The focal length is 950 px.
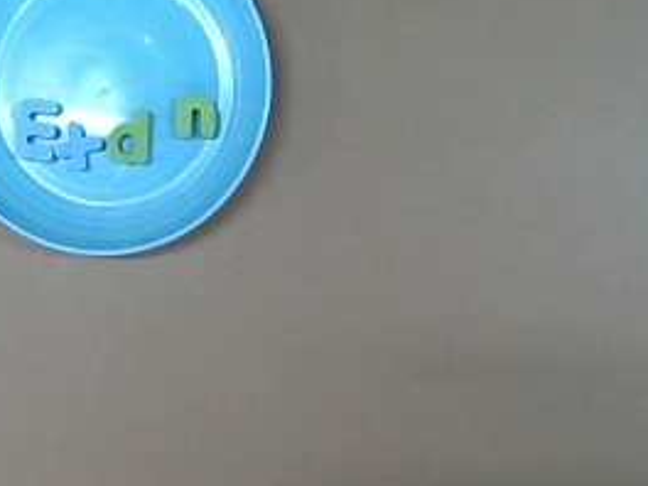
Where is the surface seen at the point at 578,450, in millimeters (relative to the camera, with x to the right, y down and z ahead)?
(160, 132, 613)

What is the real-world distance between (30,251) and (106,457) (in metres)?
0.139

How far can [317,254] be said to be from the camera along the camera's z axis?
596mm

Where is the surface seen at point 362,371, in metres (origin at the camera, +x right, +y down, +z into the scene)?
(0.023, 0.082, 0.600)

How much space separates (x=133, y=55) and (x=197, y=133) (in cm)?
6.1

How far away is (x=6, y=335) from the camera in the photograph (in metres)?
0.579

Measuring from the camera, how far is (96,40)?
1.897 feet

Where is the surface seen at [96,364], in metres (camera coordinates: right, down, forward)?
(-0.143, 0.076, 0.585)

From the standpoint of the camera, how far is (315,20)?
0.594 m

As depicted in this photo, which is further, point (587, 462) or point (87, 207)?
point (587, 462)

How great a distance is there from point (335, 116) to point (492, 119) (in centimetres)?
9.5

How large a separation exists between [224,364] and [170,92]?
17.0cm

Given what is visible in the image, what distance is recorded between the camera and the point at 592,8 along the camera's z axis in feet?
1.999

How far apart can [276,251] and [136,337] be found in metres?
0.102

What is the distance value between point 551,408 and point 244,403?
19.3 centimetres

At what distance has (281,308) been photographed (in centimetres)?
59.4

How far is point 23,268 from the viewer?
0.580 metres

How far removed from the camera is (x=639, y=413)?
61.6 cm

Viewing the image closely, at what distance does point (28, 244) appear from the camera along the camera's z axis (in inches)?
22.83
